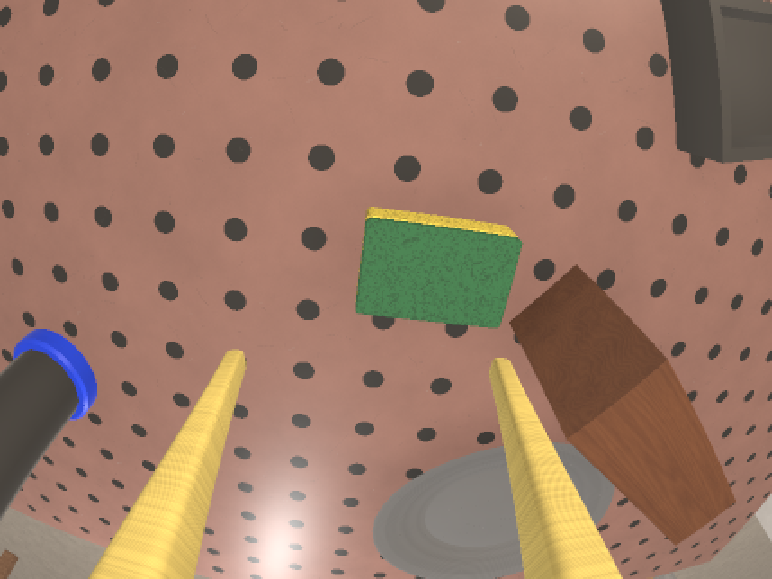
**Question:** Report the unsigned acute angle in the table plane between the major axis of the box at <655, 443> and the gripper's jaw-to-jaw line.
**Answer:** 43°.

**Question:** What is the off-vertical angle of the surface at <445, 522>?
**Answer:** 90°.

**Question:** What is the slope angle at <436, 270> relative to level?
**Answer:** 0°.

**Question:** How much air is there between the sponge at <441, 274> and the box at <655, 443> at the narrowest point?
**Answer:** 2 centimeters.

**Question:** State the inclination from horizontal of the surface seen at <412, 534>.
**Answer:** 20°.

